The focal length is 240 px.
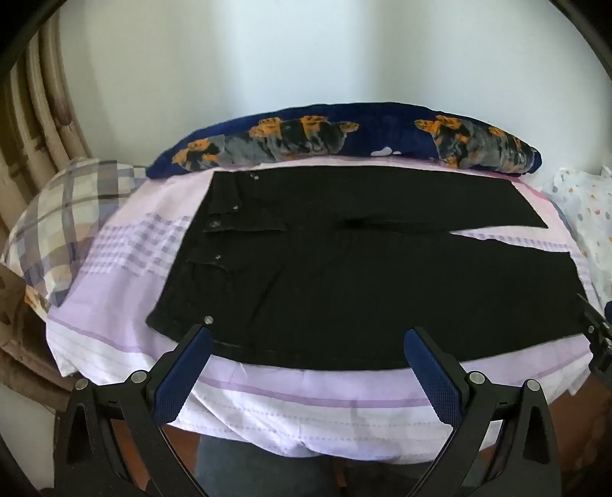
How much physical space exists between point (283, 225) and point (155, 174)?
1.477 ft

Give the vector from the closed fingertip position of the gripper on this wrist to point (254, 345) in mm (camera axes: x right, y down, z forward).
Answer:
(-57, 60, 111)

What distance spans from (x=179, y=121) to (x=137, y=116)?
0.179 meters

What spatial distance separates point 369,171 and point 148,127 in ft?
2.354

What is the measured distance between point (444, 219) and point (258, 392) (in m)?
0.382

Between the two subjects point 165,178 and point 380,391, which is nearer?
point 380,391

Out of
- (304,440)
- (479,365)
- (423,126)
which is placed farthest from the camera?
(423,126)

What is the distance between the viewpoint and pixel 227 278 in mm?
295

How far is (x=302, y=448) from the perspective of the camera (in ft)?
0.561

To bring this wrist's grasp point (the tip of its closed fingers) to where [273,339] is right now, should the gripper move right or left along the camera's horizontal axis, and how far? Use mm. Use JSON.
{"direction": "left", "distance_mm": 37}

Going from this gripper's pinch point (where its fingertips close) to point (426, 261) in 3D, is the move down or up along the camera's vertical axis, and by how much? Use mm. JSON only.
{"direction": "up", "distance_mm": 30}

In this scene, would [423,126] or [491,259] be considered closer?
[491,259]

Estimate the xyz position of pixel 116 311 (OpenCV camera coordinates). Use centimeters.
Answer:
(-29.4, 8.2, 27.0)

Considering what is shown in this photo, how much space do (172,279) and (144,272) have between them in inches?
2.87

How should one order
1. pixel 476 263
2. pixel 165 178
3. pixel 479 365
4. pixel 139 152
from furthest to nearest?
pixel 139 152
pixel 165 178
pixel 476 263
pixel 479 365

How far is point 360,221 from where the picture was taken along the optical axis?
348 mm

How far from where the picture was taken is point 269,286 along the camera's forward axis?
289 mm

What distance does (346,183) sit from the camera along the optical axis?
424 millimetres

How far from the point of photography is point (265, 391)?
20.9 centimetres

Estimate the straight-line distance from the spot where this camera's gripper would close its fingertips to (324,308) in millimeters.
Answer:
141

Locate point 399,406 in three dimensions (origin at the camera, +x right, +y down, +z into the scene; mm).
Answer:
(94, 150, 189)

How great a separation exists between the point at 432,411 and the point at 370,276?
18.4cm

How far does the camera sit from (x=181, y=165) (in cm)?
50.3

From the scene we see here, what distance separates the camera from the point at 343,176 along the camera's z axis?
44.2cm

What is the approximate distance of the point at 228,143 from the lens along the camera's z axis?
0.479m

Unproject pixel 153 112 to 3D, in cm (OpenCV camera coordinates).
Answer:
(-49.1, -46.7, 52.4)

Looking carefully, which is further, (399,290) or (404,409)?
(399,290)
